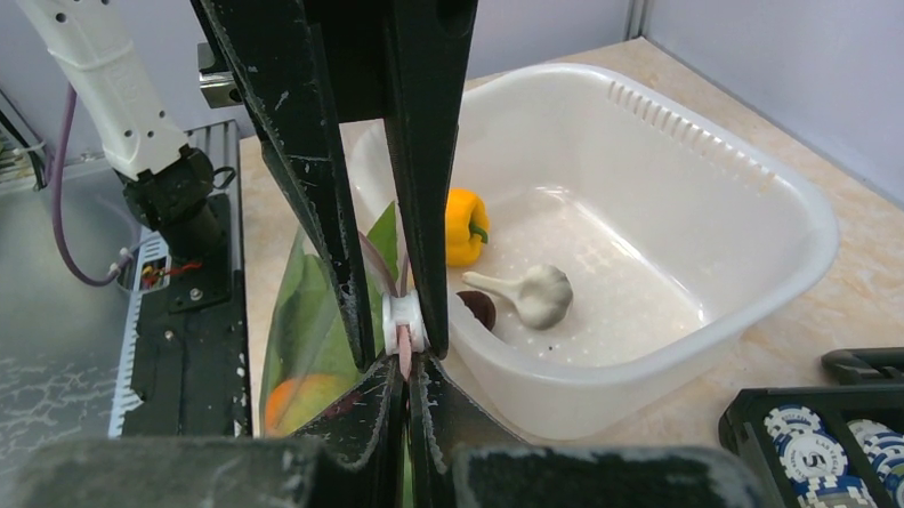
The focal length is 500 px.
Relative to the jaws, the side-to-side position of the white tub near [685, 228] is 25.2 centimetres to the right.
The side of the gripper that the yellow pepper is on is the right.
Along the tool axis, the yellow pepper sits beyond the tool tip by 28.7 centimetres.
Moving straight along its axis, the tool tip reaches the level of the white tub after 25.0 centimetres.
